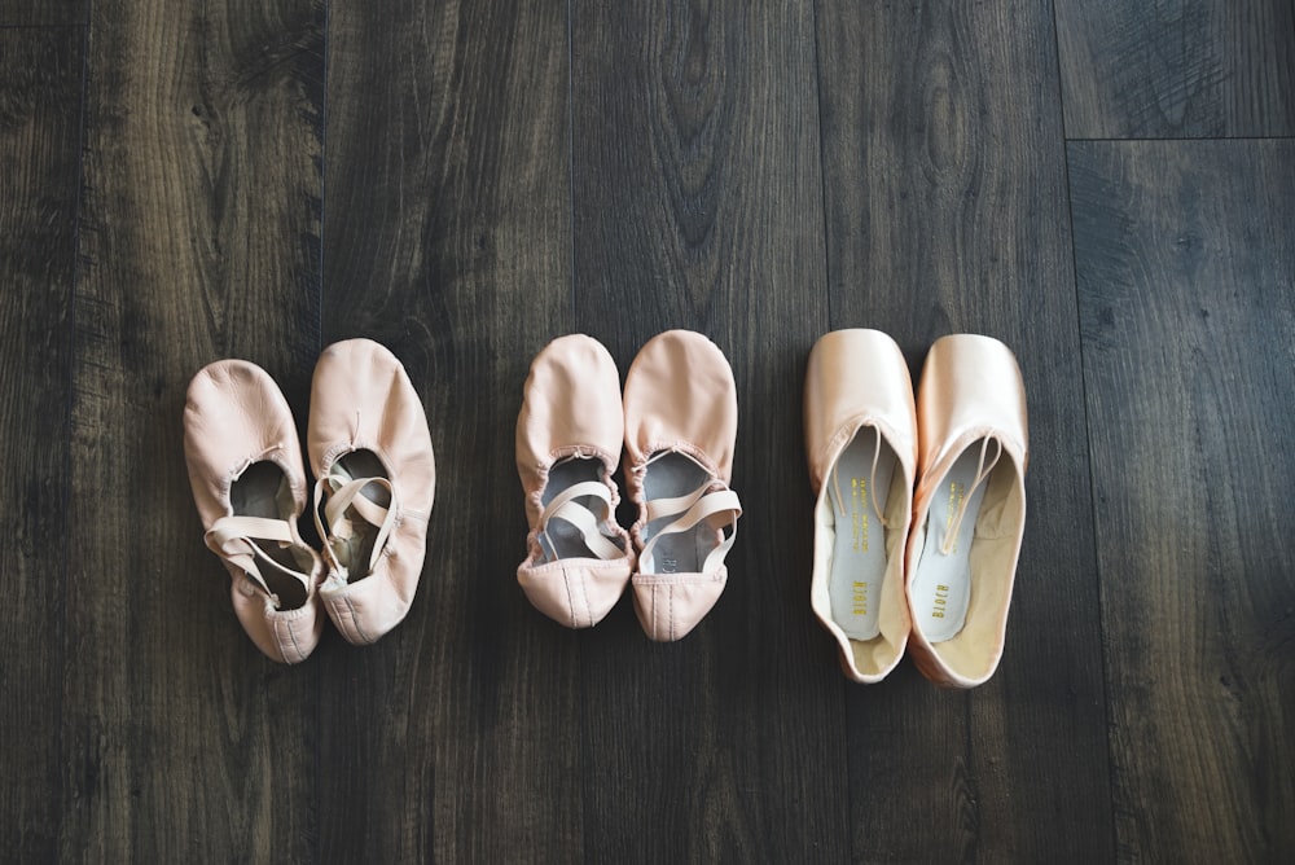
the peach satin pointe shoe at (966, 508) distance to camera: 744 mm
depth of the drawstring at (968, 496): 741 mm
the satin pointe shoe at (861, 496) depth (from camera): 748 mm
